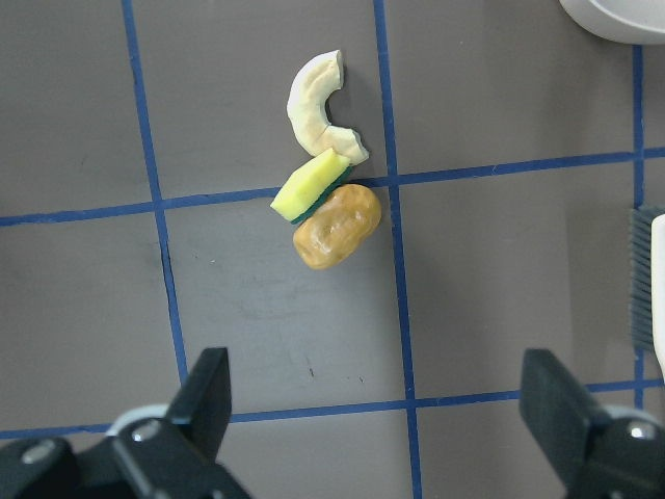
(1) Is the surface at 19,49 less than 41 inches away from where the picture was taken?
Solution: Yes.
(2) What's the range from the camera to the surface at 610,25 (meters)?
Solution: Approximately 0.404 meters.
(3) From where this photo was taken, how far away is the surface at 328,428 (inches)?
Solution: Approximately 19.7 inches.
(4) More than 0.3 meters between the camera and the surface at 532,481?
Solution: Yes.
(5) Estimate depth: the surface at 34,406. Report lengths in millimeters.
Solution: Approximately 510 millimeters.
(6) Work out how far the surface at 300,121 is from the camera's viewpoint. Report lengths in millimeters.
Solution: Approximately 447 millimeters.
